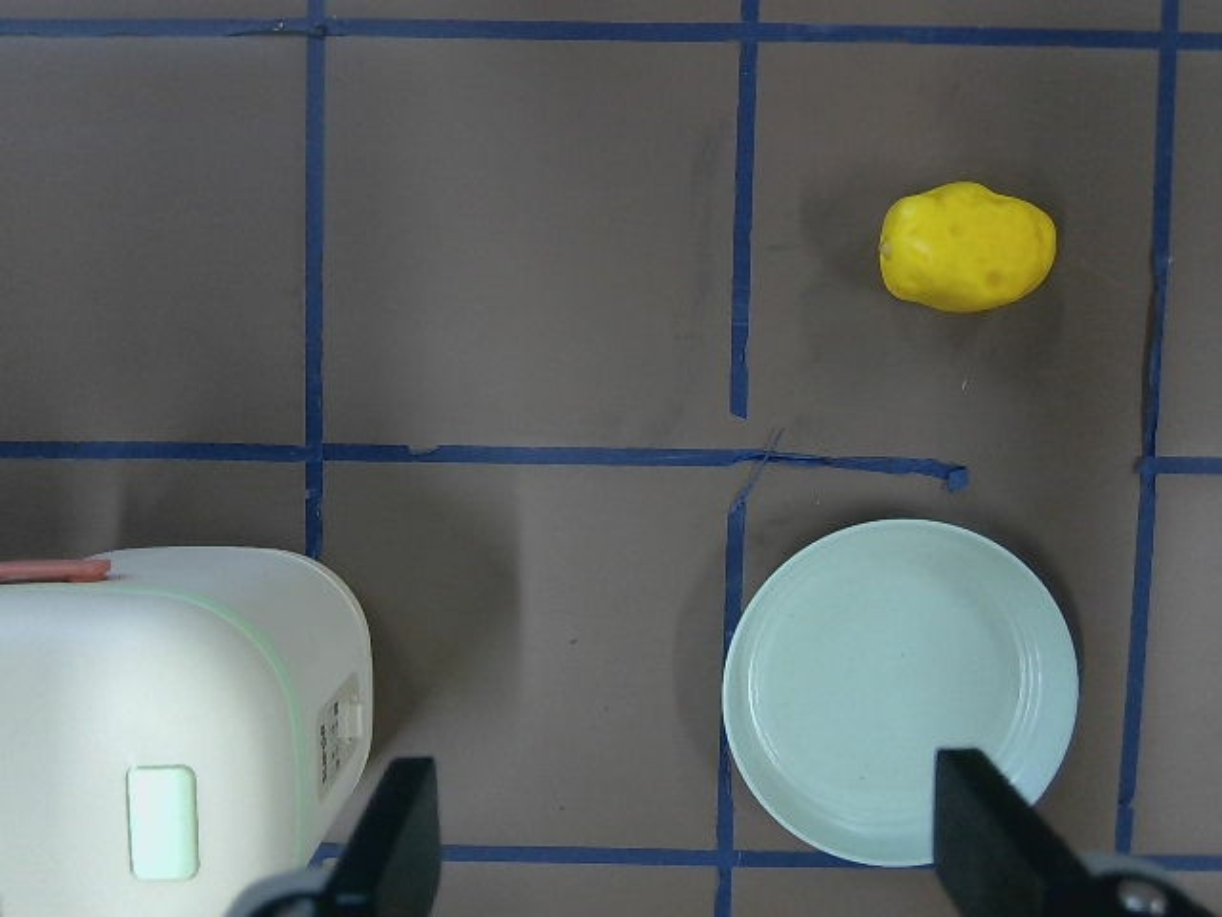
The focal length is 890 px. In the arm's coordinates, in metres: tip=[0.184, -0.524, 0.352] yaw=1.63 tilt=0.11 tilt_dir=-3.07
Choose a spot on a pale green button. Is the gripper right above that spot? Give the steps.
Pale green button: at (163, 822)
Where the gripper would land: (639, 555)
Offset right in the picture ≈ -0.186 m
Offset up in the picture ≈ -0.076 m
Picture right, in the arm's axes = (cos(yaw), sin(yaw)) = (cos(1.63), sin(1.63)) = (-0.059, 0.998)
Picture up, in the arm's axes = (-sin(yaw), cos(yaw)) = (-0.998, -0.059)
Move = offset right * picture right + offset up * picture up = -0.186 * (-0.059, 0.998) + (-0.076) * (-0.998, -0.059) = (0.087, -0.181) m
Goal = tip + move = (0.184, -0.524) + (0.087, -0.181) = (0.271, -0.705) m
Distance to move = sqrt(0.087^2 + (-0.181)^2) = 0.201 m
Lined up (within 0.02 m)? 0.201 >= 0.02, so no
